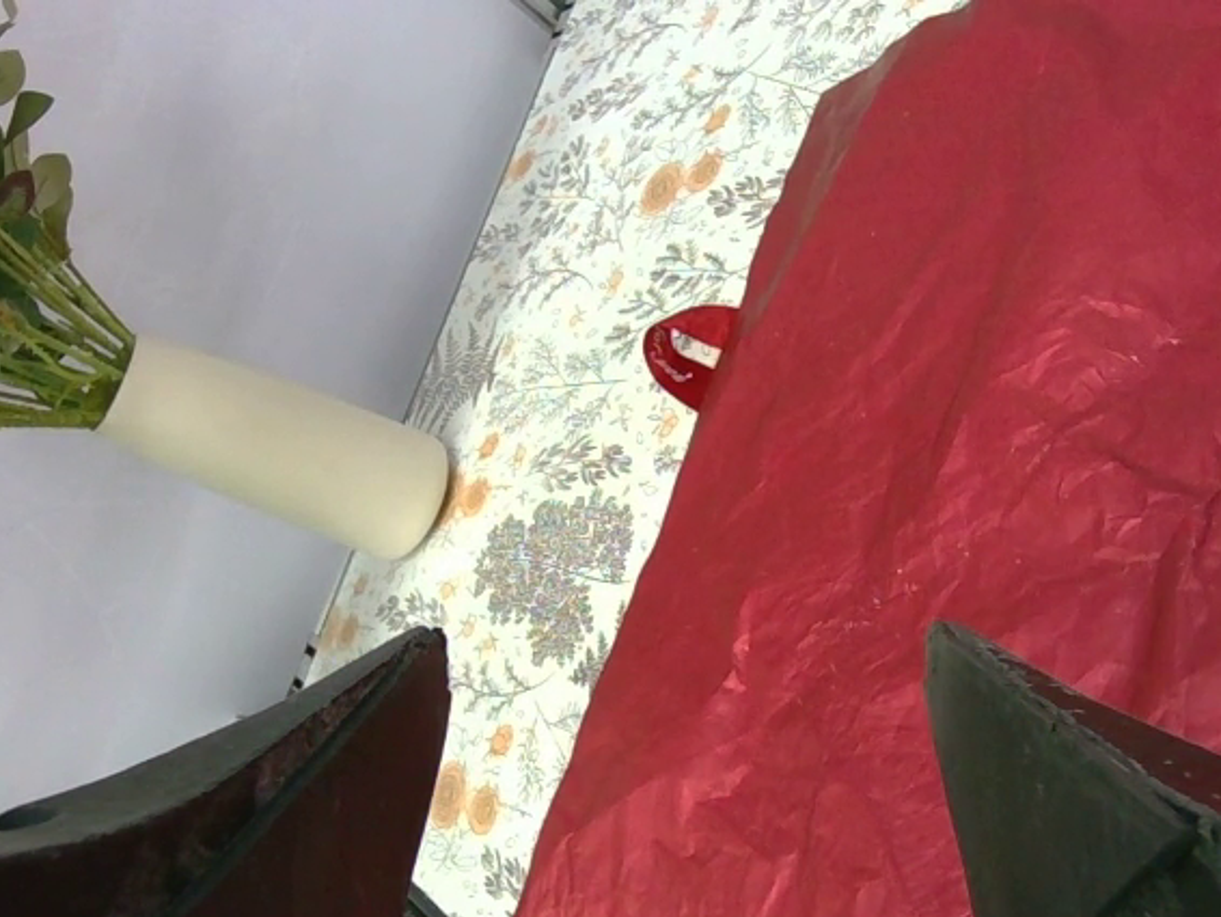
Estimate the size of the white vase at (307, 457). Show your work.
True span ≈ 20.9 cm
Opposite edges: (122, 384), (439, 510)
Apparent span = √((439 − 122)² + (510 − 384)²) = 341 px
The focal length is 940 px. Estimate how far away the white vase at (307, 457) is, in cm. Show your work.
Distance from the camera = focal length × true span / apparent span = 940 × 20.9 / 341 = 57.6 cm
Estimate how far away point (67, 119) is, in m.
0.67
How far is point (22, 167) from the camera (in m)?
0.50
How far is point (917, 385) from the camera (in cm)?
39.3
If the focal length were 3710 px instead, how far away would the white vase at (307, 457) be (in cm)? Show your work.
Distance from the camera = focal length × true span / apparent span = 3710 × 20.9 / 341 = 227.4 cm
